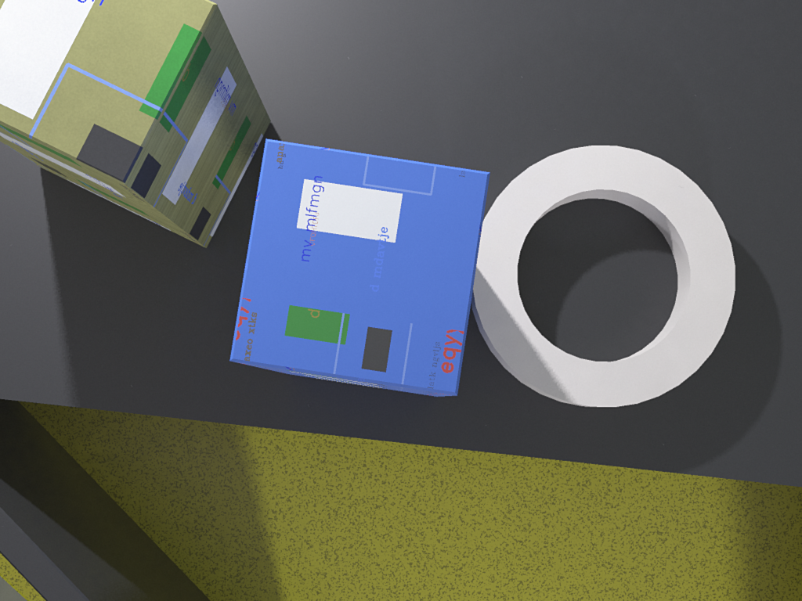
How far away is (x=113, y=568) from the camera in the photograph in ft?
2.012

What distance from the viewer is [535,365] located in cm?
53.0

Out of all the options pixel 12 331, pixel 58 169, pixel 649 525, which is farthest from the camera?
pixel 649 525

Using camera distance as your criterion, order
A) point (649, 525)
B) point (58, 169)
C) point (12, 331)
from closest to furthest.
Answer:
point (58, 169)
point (12, 331)
point (649, 525)

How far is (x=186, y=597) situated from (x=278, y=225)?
37.9 cm

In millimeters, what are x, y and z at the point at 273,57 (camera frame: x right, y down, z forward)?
(-59, -113, 566)

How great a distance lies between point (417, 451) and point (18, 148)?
325mm

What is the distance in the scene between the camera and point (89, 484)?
705 mm

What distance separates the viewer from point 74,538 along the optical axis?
602 mm

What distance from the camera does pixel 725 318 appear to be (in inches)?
20.95

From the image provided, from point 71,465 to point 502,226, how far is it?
0.319 m

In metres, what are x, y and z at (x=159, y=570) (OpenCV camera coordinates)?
(-0.135, 0.150, 0.680)

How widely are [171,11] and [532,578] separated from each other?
44.3cm

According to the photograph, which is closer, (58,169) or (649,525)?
(58,169)

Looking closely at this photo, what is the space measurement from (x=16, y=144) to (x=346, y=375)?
0.191m

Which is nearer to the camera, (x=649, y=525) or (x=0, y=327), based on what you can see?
(x=0, y=327)

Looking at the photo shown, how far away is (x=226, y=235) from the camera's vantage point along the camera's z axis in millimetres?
559

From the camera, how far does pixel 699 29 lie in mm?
567

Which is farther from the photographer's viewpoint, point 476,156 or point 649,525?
point 649,525

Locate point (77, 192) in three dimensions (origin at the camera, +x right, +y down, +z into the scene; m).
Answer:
(-0.149, -0.049, 0.560)

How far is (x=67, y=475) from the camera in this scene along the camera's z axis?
0.683 m

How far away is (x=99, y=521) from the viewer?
66.1cm
